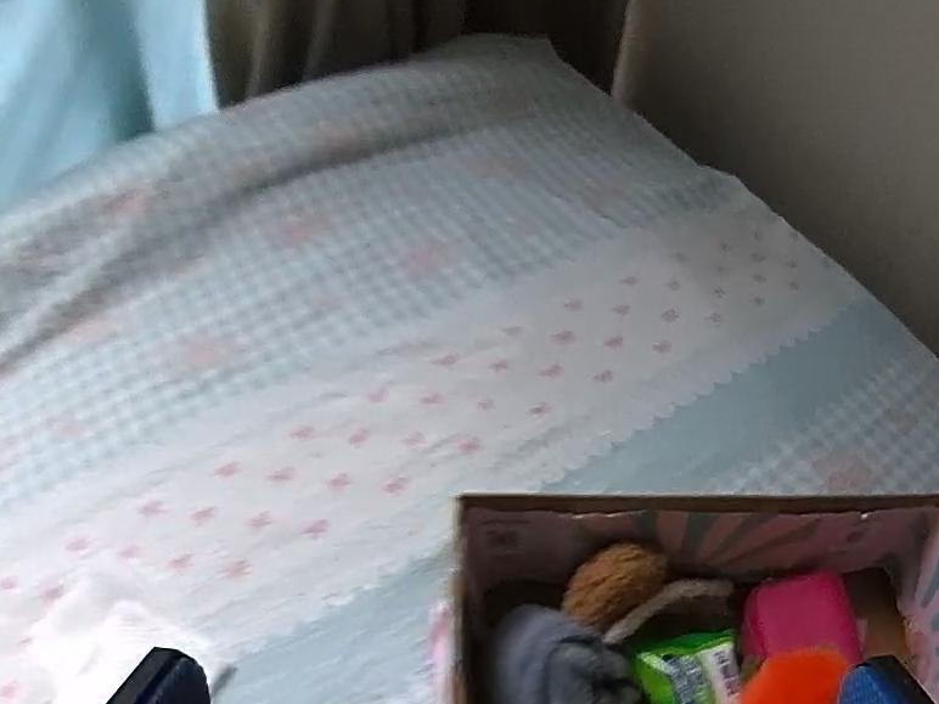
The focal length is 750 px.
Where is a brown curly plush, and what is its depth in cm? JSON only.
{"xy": [617, 575], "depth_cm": 40.1}
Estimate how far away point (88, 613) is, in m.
0.424
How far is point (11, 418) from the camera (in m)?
0.493
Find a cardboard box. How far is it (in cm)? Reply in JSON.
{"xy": [906, 564], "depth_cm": 46.7}
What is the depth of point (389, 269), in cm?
61.7
